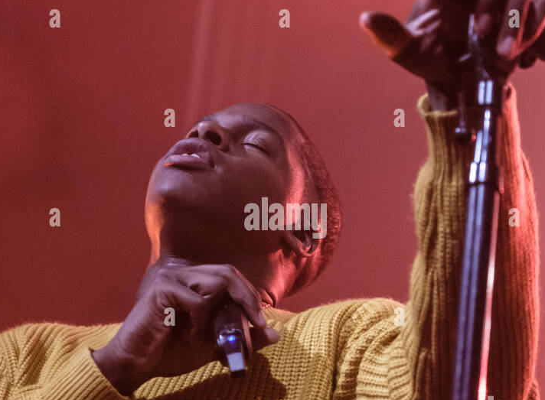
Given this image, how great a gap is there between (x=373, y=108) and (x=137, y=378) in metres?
1.59

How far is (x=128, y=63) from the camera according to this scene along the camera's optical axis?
256cm

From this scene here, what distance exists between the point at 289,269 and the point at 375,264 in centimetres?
114

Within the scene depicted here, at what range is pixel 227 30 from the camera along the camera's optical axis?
252 centimetres

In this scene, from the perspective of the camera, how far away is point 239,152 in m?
1.43

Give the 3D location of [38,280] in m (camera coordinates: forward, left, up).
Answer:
(2.59, 0.70, -0.24)

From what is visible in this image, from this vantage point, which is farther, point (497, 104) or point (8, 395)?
point (8, 395)

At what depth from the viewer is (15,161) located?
257cm

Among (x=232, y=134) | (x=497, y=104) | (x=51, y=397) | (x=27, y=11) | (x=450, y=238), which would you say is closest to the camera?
(x=497, y=104)

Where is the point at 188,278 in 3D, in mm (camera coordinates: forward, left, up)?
(1117, 108, -102)

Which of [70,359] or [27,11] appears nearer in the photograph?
[70,359]

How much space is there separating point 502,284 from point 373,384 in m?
0.26

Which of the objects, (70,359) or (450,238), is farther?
(70,359)

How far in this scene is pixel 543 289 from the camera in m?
2.62

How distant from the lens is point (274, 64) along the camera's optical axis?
99.7 inches

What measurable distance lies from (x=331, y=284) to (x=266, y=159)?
1232 mm

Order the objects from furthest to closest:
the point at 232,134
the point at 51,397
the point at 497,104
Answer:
the point at 232,134
the point at 51,397
the point at 497,104

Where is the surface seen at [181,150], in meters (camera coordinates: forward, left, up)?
(1.41, 0.15, 0.08)

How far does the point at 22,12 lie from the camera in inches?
98.7

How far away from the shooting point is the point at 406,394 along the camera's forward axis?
1.02 m

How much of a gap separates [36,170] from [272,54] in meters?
0.78

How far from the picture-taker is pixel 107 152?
2610mm

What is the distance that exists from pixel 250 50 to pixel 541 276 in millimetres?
1106
